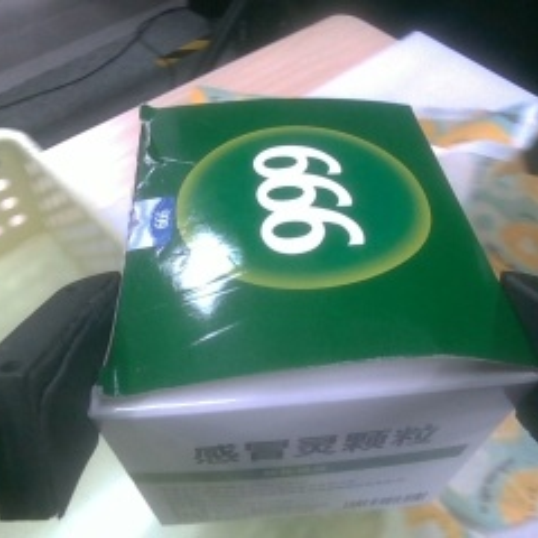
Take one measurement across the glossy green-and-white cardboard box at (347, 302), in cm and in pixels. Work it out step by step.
True size ≈ 6.3 cm
Edges: (114, 318), (503, 293)
Apparent size = sqrt((503 - 114)^2 + (318 - 293)^2) = 390 px
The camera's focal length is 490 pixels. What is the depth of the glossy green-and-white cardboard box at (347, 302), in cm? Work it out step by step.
Distance from the camera = focal length * true size / apparent size = 490 * 6.3 / 390 = 7.9 cm
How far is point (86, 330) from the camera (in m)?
0.07
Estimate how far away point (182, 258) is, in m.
0.08
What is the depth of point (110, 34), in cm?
165.0
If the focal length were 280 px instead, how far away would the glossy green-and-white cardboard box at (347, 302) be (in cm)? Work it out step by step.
Distance from the camera = focal length * true size / apparent size = 280 * 6.3 / 390 = 4.5 cm
